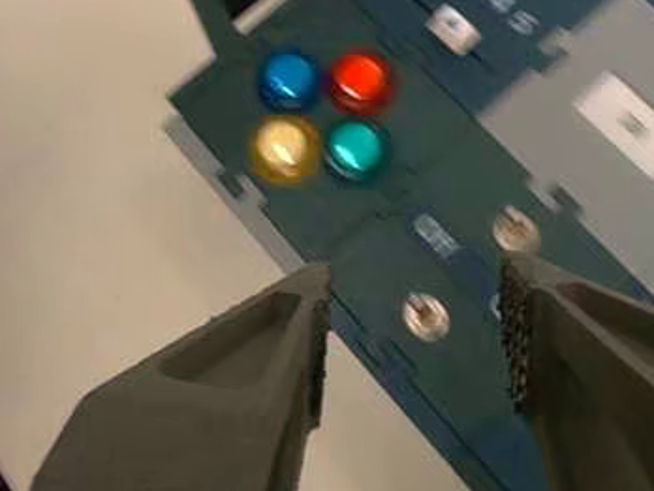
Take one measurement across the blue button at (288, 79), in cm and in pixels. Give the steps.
True size ≈ 2.8 cm
Edge pixels: (288, 51), (288, 111)
Size in pixels = 111 - 51 = 60 px
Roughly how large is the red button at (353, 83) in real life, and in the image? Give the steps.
True size ≈ 2.8 cm
Edge pixels: (329, 83), (391, 83)
Size in pixels = 391 - 329 = 62 px
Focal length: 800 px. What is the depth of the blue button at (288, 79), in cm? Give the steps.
Depth = focal length · true size / size in pixels = 800 · 2.8 / 60 = 37.3 cm
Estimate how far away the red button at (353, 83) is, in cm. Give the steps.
Depth = focal length · true size / size in pixels = 800 · 2.8 / 62 = 36.1 cm
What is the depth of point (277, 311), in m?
0.111
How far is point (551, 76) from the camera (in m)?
0.364
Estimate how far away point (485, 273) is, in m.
0.340
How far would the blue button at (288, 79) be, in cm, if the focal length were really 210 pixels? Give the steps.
Depth = focal length · true size / size in pixels = 210 · 2.8 / 60 = 9.8 cm
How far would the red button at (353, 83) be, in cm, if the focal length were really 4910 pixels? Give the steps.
Depth = focal length · true size / size in pixels = 4910 · 2.8 / 62 = 221.7 cm
